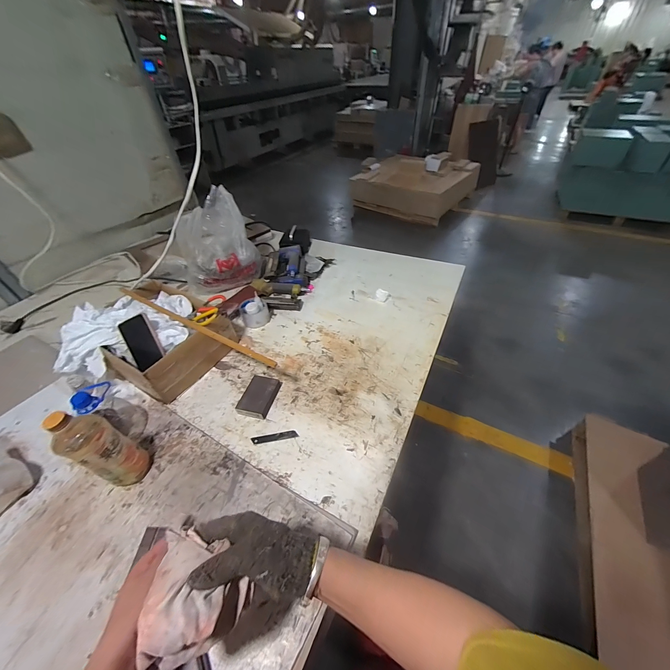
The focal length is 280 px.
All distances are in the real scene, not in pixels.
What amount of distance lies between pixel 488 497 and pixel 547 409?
79.6 cm

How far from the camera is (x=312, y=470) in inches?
22.79

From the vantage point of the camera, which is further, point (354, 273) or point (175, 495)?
point (354, 273)

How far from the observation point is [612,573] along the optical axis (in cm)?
99.1

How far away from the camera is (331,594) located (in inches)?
11.79

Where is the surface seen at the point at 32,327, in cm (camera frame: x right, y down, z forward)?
(-113.5, -2.7, 106.7)

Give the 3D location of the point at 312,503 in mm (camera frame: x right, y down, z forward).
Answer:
(-41, 312, 527)

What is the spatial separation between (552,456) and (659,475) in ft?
1.269

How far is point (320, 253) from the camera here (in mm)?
1256

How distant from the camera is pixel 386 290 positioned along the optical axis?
1023 mm

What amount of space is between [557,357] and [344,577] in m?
2.487

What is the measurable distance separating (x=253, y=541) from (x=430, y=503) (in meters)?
1.323

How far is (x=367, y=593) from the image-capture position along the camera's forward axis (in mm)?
292

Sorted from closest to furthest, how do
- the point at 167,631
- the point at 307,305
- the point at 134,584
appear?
the point at 167,631, the point at 134,584, the point at 307,305

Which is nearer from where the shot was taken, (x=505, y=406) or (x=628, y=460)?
(x=628, y=460)

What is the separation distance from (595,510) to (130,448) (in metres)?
1.647

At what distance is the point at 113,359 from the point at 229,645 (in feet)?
2.184

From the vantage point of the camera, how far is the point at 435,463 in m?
1.466

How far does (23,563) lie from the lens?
19.46 inches

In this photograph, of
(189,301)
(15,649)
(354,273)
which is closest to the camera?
(15,649)

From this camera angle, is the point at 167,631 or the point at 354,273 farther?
the point at 354,273

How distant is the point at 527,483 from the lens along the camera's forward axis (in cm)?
131.0

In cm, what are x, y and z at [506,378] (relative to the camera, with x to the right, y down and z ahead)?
(120.9, 30.6, 201.1)
